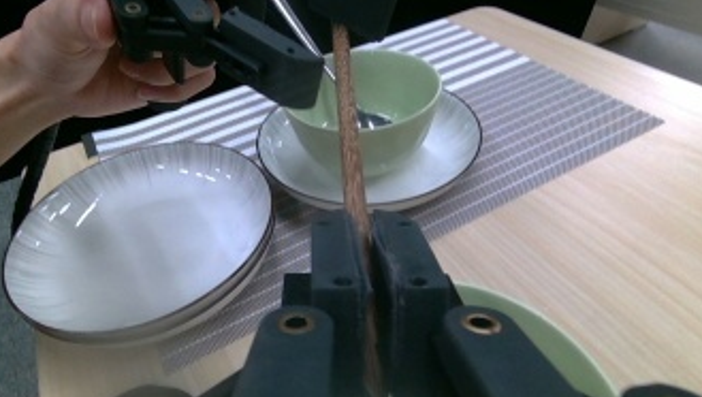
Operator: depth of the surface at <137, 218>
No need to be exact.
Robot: About 14in from the camera.
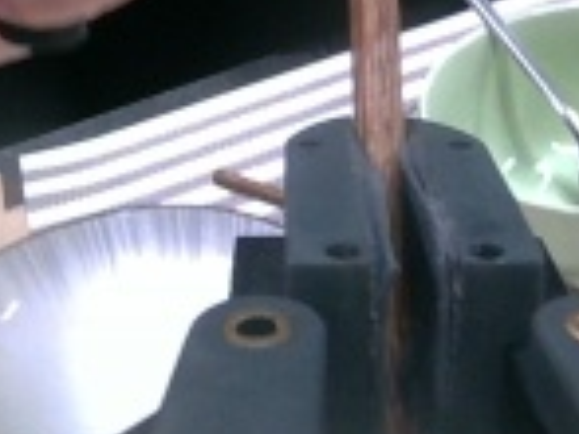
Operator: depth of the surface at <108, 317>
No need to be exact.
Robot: About 13in from the camera.
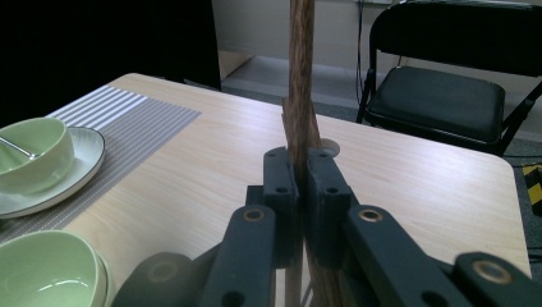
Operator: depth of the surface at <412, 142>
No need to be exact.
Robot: About 17in from the camera.
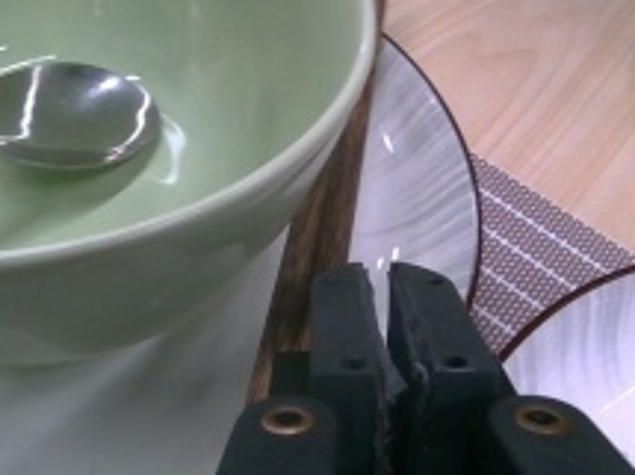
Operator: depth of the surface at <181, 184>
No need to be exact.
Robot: About 7in from the camera.
